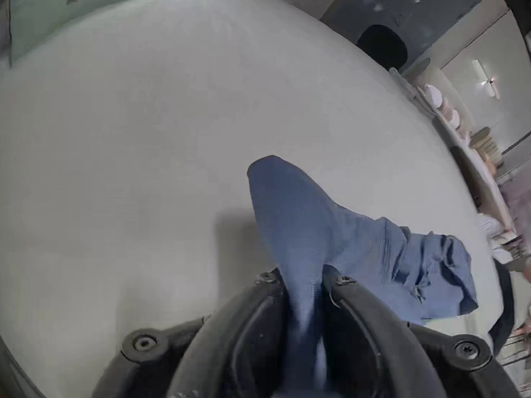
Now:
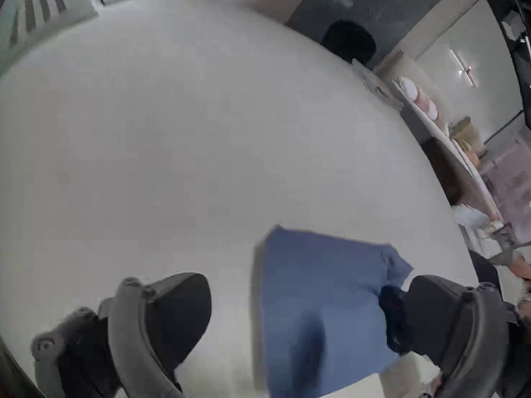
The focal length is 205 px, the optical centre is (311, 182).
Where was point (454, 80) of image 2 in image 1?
[477, 90]
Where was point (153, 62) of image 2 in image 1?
[257, 58]
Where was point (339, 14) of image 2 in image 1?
[372, 17]
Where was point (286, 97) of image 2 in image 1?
[365, 107]
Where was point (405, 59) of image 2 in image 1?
[432, 66]
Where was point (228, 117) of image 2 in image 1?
[338, 123]
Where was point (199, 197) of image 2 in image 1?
[344, 191]
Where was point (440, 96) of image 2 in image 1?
[462, 105]
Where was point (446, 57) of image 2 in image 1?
[470, 67]
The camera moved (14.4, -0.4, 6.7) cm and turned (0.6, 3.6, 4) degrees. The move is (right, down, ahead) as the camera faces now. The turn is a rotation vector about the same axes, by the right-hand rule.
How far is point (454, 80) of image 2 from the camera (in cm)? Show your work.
Match in image 1: (477, 90)
Lens distortion: too large to triangulate
Depth ≈ 278.3 cm
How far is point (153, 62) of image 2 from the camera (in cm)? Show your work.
Match in image 1: (257, 58)
Lens distortion: too large to triangulate
Depth ≈ 24.9 cm
